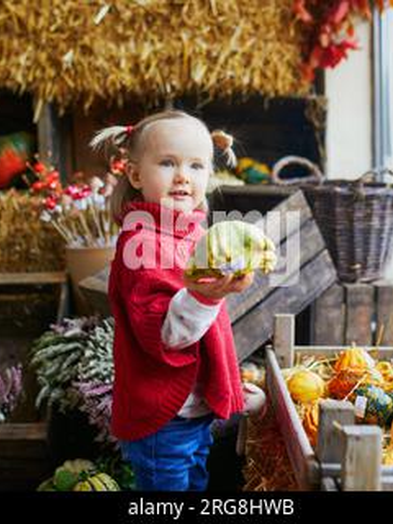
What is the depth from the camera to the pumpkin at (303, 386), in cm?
145.1
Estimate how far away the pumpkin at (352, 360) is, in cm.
155.7
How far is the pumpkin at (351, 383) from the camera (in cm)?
145.4
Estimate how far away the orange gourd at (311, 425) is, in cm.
129.7
